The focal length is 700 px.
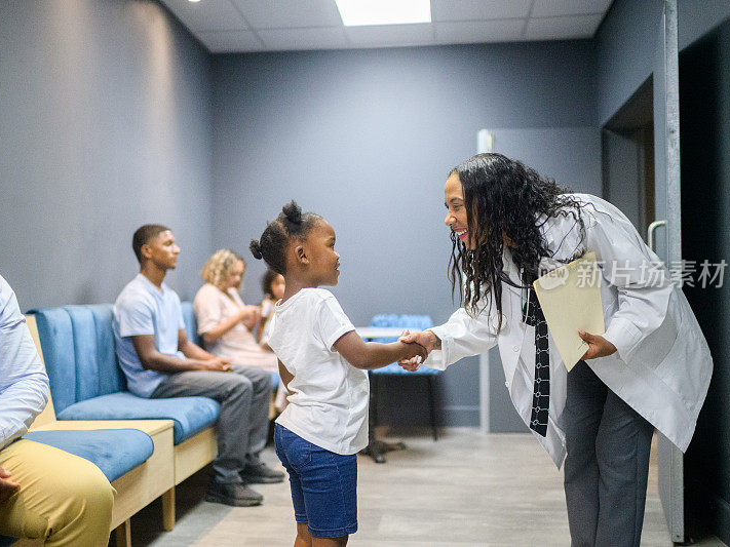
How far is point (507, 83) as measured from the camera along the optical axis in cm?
528

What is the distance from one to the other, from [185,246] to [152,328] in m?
1.71

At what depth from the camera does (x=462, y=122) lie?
5.30 m

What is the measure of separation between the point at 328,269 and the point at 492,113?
390cm

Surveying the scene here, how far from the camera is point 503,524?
294 centimetres

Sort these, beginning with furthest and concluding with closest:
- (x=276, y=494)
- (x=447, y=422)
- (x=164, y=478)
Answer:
1. (x=447, y=422)
2. (x=276, y=494)
3. (x=164, y=478)

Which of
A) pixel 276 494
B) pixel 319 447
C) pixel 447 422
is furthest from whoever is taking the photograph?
pixel 447 422

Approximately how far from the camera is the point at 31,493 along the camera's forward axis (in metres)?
1.67

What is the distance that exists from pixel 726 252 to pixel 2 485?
259 centimetres

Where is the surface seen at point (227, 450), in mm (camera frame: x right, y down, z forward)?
(-641, 822, 3263)

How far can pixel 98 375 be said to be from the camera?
3134 millimetres

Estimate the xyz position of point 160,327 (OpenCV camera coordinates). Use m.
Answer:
(-0.98, 0.26, 3.36)

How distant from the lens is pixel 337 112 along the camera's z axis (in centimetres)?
540

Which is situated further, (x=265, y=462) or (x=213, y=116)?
(x=213, y=116)

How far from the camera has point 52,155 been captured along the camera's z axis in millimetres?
3153

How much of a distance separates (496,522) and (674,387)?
1.47 meters

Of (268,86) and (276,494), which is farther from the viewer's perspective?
(268,86)

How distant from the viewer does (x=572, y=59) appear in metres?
5.24

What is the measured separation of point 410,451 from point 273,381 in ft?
3.21

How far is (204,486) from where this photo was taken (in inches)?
141

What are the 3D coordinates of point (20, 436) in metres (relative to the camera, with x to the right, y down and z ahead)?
(-0.91, 0.43, 1.84)

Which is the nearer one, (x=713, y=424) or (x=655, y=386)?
(x=655, y=386)

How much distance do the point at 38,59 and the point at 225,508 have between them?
7.06ft
